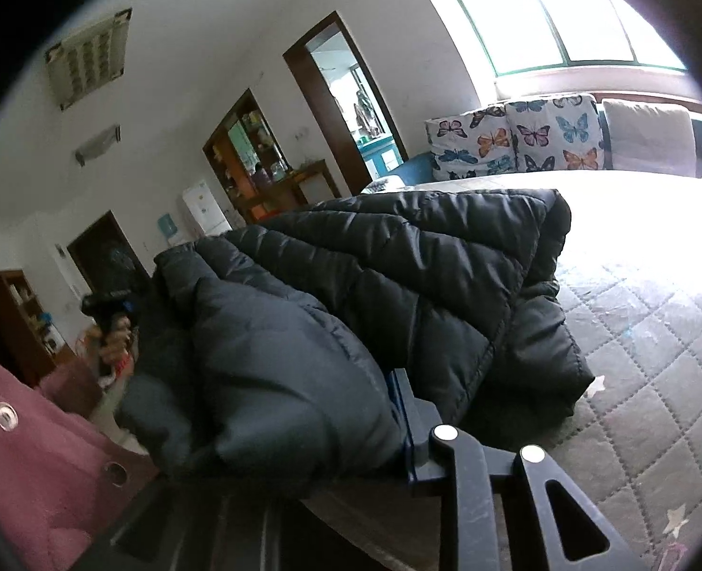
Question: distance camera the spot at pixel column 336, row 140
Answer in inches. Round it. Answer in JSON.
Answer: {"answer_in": 111}

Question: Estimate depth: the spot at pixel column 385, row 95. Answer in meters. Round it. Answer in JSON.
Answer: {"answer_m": 2.04}

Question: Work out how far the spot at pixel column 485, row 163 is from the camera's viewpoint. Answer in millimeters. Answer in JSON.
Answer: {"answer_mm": 1655}

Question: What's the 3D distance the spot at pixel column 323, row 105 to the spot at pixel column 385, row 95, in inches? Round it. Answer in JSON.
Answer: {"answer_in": 35}

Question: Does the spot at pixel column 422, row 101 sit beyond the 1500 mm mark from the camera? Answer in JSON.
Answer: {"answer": true}

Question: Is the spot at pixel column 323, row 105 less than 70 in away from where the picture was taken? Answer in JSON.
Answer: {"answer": false}

